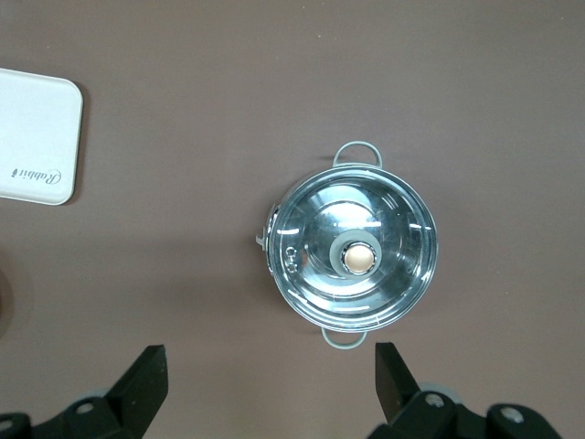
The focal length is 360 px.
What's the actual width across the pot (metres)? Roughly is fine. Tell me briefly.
Around 0.24 m, I'd say.

